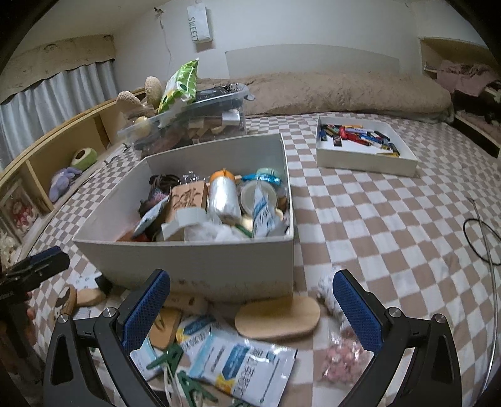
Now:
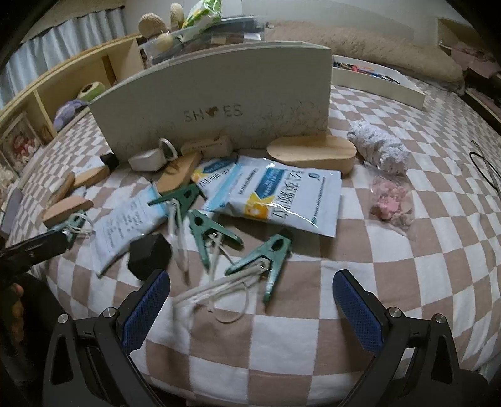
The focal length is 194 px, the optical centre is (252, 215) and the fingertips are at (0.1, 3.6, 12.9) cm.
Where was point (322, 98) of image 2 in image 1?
[286, 275]
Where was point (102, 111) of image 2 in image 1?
[89, 250]
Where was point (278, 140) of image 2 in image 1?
[246, 307]
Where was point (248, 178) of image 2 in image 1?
[217, 357]
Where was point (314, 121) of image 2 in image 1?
[280, 290]
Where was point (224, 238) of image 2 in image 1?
[204, 395]
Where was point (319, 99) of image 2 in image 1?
[281, 277]
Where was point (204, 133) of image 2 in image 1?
[181, 292]
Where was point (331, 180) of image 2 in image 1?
[284, 360]
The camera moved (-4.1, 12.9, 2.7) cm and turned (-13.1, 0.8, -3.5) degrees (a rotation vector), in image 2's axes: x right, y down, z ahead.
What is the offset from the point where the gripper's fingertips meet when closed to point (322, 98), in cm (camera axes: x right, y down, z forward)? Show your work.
Same point in image 1: (286, 275)
Lens distortion: too large to triangulate
Depth by eye ≈ 15.0 cm
Right of the camera ≈ 6.6 cm
Down from the camera ≈ -11.1 cm
From the fingertips = (right, down, depth) - fingertips = (6.6, -11.1, 15.0) - (0.1, 3.6, 12.9) = (6.5, -14.7, 2.1) cm
Between the fingers? no
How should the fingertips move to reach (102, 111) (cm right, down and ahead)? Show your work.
Same point in image 1: (89, 250)
Lens distortion: too large to triangulate
Depth by eye ≈ 17.0 cm
Right of the camera ≈ -19.9 cm
Down from the camera ≈ -13.8 cm
From the fingertips = (right, down, depth) - fingertips = (-19.9, -13.8, 17.0) - (0.1, 3.6, 12.9) = (-20.0, -17.4, 4.1) cm
Between the fingers? no
